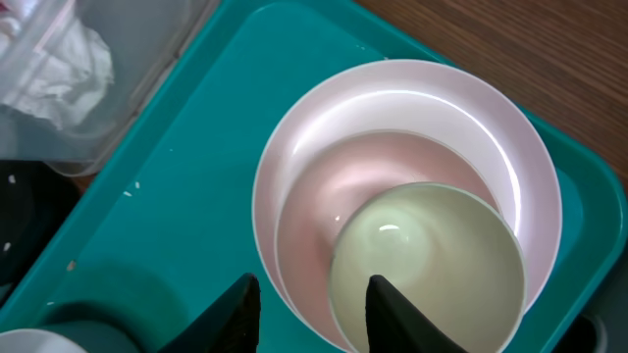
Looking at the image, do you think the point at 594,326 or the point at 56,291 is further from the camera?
the point at 56,291

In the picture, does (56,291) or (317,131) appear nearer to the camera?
(317,131)

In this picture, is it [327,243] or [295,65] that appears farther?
[295,65]

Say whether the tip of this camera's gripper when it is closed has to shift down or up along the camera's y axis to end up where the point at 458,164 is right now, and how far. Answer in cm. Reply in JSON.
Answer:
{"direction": "up", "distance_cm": 4.1}

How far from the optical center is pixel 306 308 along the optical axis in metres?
0.176

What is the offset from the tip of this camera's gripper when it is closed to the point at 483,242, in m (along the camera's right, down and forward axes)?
(0.071, -0.007, 0.036)

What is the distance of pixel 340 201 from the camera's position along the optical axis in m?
0.202

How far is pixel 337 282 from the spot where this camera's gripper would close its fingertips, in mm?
36

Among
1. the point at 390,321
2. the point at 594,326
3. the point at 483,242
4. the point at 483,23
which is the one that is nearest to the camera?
the point at 390,321

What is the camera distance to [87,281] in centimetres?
23.4

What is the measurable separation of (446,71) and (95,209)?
26.0cm

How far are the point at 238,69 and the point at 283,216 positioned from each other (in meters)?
0.122

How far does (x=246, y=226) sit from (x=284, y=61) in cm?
12.2

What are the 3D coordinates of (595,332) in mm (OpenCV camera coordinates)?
(162, 90, 181)

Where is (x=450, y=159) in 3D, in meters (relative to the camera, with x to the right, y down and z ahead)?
(0.073, -0.008, 0.166)

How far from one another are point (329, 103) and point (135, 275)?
0.608 feet

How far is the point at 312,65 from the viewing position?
23.0 centimetres

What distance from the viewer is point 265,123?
0.229 m

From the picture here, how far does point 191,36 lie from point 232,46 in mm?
29

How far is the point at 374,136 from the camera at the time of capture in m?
0.172

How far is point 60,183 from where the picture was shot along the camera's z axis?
9.02 inches

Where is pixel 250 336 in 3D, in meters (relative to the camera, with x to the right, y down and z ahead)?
(-0.017, 0.044, 0.087)

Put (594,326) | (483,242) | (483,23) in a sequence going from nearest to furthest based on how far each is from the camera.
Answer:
(483,242) → (594,326) → (483,23)

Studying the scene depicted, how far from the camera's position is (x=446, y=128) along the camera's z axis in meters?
0.209

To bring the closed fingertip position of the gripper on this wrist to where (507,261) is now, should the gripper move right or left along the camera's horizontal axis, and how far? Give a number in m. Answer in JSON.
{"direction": "right", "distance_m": 0.076}

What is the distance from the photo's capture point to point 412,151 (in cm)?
17.3
